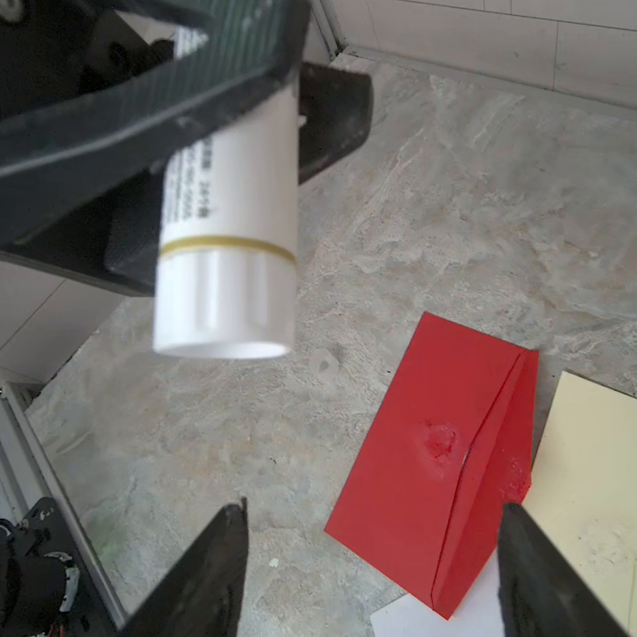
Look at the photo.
width across the red envelope at (420, 467) (millimetres) = 148
farther item, the red envelope at (420, 467) vs the tube at (228, 269) = red envelope
3D dist the tube at (228, 269) to the red envelope at (420, 467) (millimetres) = 363
